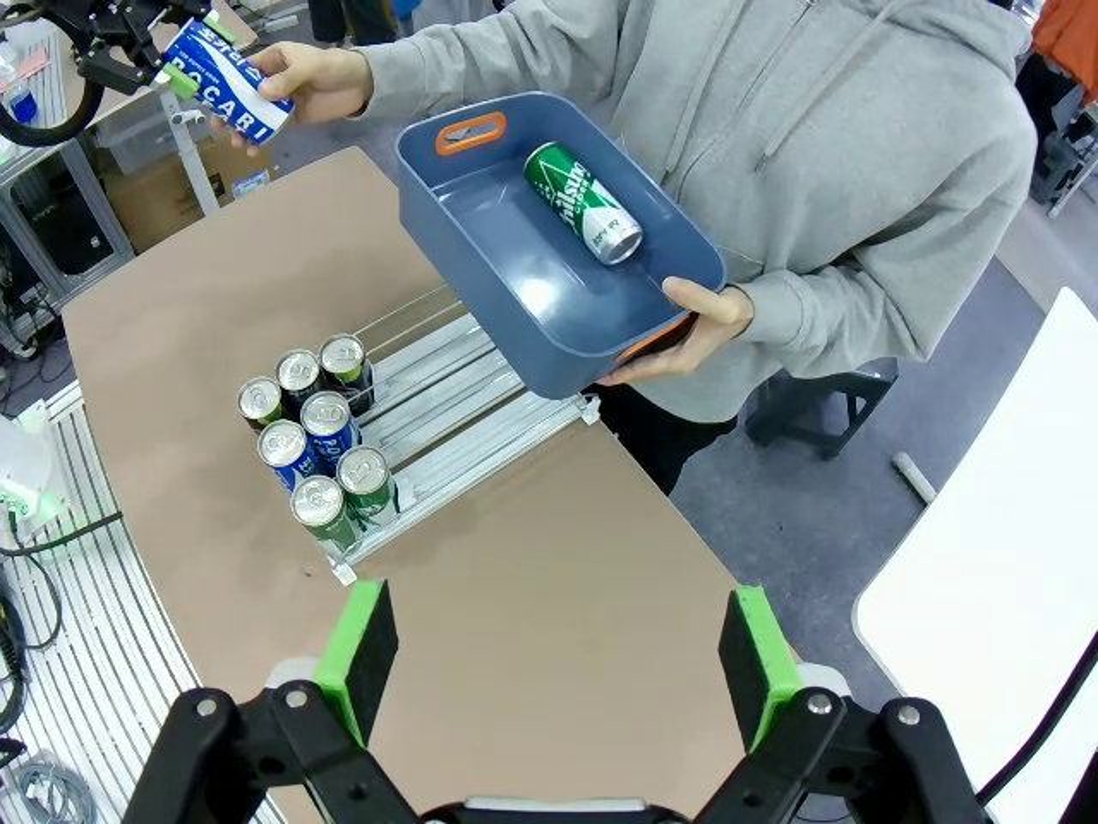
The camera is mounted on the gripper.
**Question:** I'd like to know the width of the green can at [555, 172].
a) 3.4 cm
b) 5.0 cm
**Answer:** b)

